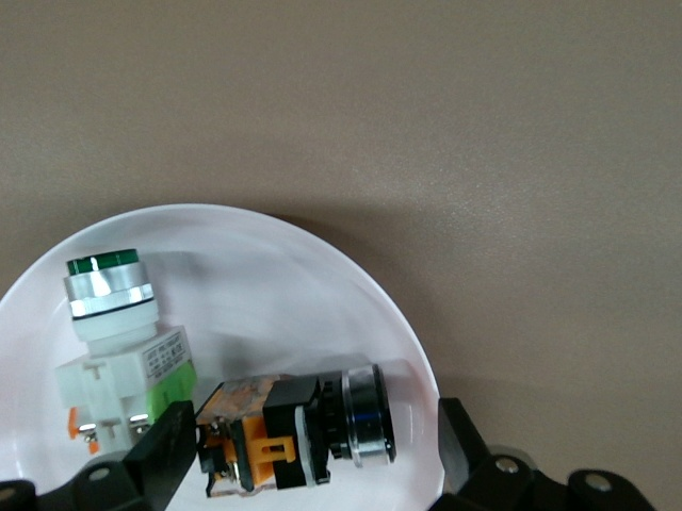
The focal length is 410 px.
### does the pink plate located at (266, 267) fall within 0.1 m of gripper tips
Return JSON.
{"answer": true}

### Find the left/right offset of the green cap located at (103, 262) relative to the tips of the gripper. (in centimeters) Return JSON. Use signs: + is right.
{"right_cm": -7.3}

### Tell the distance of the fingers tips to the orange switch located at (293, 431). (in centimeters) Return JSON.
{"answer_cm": 2.6}

